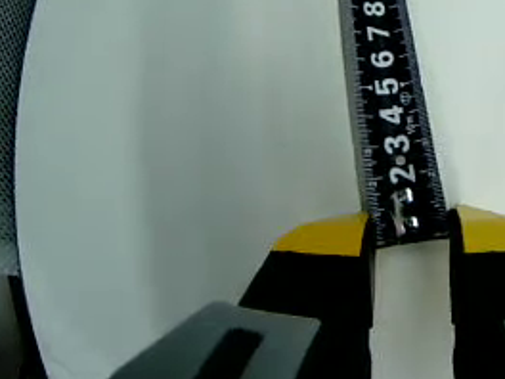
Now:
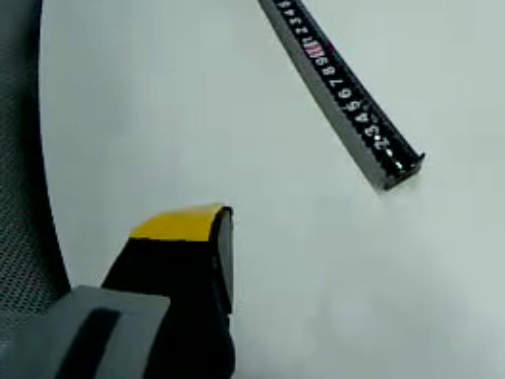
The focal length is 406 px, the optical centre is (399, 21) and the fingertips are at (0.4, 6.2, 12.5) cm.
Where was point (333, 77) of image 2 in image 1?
[378, 22]
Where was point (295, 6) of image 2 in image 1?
out of view
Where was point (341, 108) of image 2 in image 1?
[362, 60]
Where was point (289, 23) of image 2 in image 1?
out of view
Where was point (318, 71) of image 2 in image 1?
[356, 3]
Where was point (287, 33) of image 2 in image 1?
out of view
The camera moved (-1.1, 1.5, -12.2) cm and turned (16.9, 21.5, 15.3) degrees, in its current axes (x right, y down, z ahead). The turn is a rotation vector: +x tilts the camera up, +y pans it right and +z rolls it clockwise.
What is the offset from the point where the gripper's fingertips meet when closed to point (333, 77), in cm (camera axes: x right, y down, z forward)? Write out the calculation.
Same point in image 1: (378, 22)
Lens distortion: small
With the camera's turn undone = (378, 22) rotated by (-16.9, -21.5, -15.3) degrees = (229, 181)
Disparity in x = 229 - 333 = -104 px
Pixels from centre = 229 - 399 = -170 px
Depth = (focal length * move right - pixels from centre * move ahead) / disparity = (406 * (-1.1) - (-170) * (-12.2)) / (-104) = (-446.6 - 2074) / (-104) = -2520.6 / (-104) = 24.2 cm
Right of the camera = (x - centre x) * depth / focal length = (333 - 399) * 24.2 / 406 = -3.9 cm
Down from the camera = (y - centre y) * depth / focal length = (77 - 21) * 24.2 / 406 = 3.3 cm
From the fingertips = (right, down, depth) - fingertips = (-3.9, 3.3, 24.2) - (0.4, 6.2, 12.5) = (-4.3, -2.9, 11.7) cm
Is that point where the fingertips would close? no
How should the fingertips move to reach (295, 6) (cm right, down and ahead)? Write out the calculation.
Same point in image 1: out of view, so can't triangulate
Estimated depth ~ 28.7 cm
Right of the camera ~ -7.5 cm
Down from the camera ~ -1.0 cm
From the fingertips = (right, down, depth) - fingertips = (-7.5, -1.0, 28.7) - (0.4, 6.2, 12.5) = (-7.9, -7.2, 16.2) cm
Is that point where the fingertips would close? no
